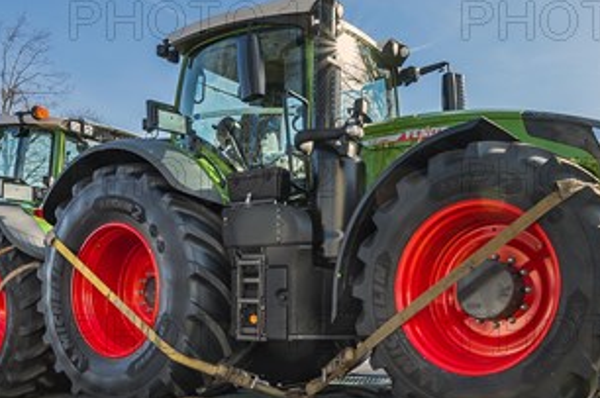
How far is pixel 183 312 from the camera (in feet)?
16.5

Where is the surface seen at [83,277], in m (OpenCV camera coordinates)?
(-1.72, 0.62, 5.83)

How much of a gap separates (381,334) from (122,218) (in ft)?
7.52

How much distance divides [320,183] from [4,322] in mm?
3589

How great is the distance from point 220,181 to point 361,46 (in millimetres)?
1649

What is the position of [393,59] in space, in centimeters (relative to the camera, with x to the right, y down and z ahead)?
(77, -116, 633)

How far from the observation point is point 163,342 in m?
5.03

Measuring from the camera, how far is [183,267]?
507 cm

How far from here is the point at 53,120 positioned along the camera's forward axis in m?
8.17

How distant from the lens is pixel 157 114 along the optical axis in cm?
579

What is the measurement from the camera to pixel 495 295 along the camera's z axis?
4094mm

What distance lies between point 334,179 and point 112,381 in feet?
7.21

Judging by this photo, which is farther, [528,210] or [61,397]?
[61,397]

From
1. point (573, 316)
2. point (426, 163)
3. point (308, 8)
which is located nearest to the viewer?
point (573, 316)

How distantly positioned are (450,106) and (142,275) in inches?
113

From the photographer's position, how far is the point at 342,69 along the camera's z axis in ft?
18.3

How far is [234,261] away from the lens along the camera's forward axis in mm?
5130

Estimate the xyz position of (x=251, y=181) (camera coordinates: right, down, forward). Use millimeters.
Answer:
(-335, -121, 5175)

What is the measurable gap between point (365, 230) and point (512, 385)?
1253mm

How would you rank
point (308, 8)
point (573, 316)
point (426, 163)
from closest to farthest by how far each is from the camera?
point (573, 316) → point (426, 163) → point (308, 8)

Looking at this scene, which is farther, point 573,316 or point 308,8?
point 308,8

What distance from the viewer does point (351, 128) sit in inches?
187

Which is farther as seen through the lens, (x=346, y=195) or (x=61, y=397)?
(x=61, y=397)
